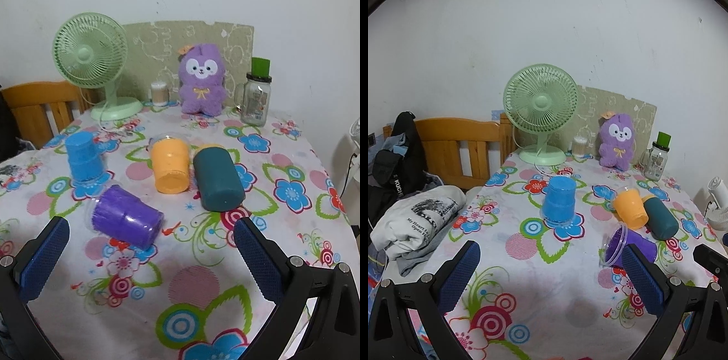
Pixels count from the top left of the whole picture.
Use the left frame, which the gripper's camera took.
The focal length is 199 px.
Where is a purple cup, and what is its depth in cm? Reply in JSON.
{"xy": [128, 218], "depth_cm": 21.8}
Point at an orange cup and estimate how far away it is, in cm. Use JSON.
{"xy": [170, 168], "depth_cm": 29.6}
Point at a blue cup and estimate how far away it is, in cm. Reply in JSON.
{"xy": [84, 158], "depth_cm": 33.4}
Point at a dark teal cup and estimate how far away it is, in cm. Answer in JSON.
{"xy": [217, 180], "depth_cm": 26.8}
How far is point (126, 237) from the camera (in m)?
0.221
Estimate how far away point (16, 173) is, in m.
0.398
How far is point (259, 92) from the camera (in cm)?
43.7
